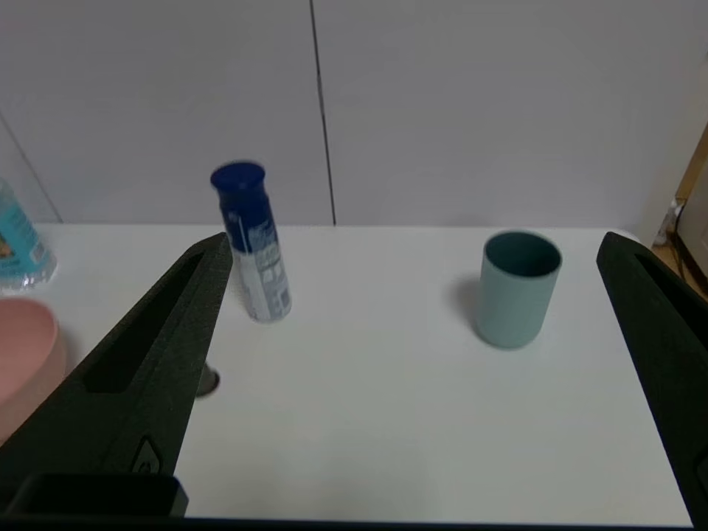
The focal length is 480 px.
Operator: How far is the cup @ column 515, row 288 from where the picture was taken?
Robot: 41.6cm
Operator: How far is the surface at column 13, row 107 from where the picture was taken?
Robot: 59.5cm
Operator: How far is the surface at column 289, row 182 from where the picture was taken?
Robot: 62.0cm
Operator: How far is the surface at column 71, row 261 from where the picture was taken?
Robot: 63.8cm
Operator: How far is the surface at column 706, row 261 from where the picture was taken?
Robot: 136.4cm
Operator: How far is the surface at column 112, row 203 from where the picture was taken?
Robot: 67.9cm
